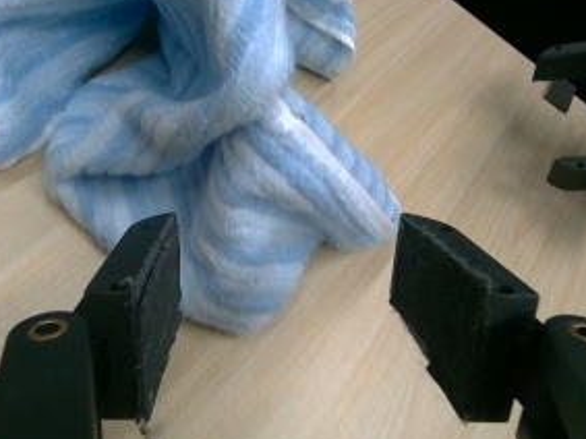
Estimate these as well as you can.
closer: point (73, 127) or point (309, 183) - point (309, 183)
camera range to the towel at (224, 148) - 6 inches
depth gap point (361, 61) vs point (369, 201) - 6 inches
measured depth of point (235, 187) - 5 inches
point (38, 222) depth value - 6 inches
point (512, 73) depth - 15 inches
